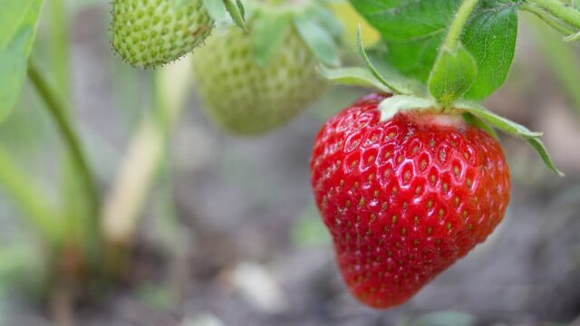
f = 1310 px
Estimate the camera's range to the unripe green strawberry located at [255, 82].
26.3 centimetres
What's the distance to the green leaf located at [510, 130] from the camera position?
21.0 centimetres
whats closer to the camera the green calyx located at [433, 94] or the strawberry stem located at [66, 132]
the green calyx
